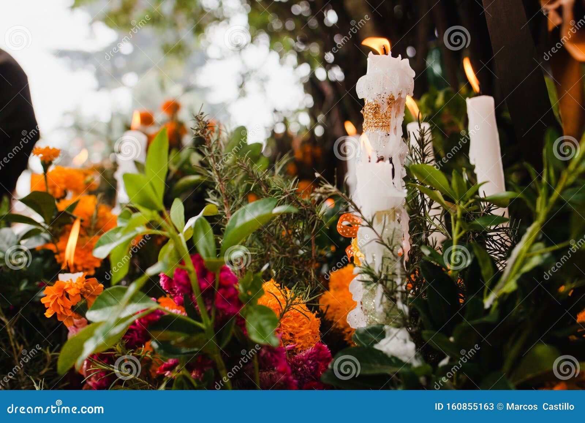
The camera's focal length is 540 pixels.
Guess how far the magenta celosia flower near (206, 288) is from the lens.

approximately 0.450 m

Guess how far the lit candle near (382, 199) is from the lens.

approximately 0.492 m

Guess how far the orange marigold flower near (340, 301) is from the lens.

approximately 0.631 m

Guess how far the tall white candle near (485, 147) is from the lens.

approximately 0.580 m

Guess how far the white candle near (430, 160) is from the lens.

approximately 0.595 m

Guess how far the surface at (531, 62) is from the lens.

approximately 0.560 m

